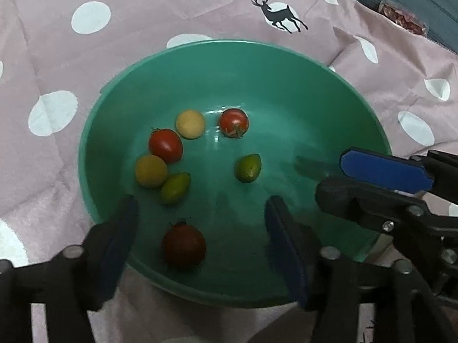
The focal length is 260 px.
Input: teleop here, will the green fruit at (248, 168) fit between the pads at 2 inches open?
Output: yes
Input: dist the yellow-green fruit at (150, 168) to the green bowl at (306, 114)? (Unit: inches)
Output: 5.8
Input: Grasp planning: width of the yellow-green fruit at (150, 168)? (Unit: inches)
Output: 1.0
Input: From the camera, how far is the green fruit at (248, 168)? (Unit: inches)
Output: 8.3
